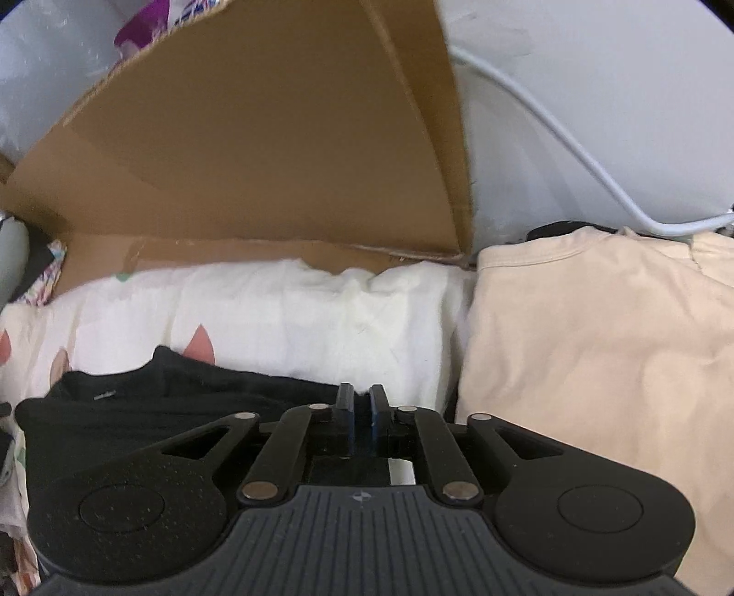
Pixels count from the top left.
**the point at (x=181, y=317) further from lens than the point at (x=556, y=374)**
yep

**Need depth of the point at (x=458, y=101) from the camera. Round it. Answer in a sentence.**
It's about 5in away.

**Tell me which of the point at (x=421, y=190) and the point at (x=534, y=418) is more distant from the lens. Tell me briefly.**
The point at (x=421, y=190), by depth.

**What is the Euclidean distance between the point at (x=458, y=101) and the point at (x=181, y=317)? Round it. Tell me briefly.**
Somewhere around 11in.

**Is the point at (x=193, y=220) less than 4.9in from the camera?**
nope

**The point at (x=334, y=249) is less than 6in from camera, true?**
nope

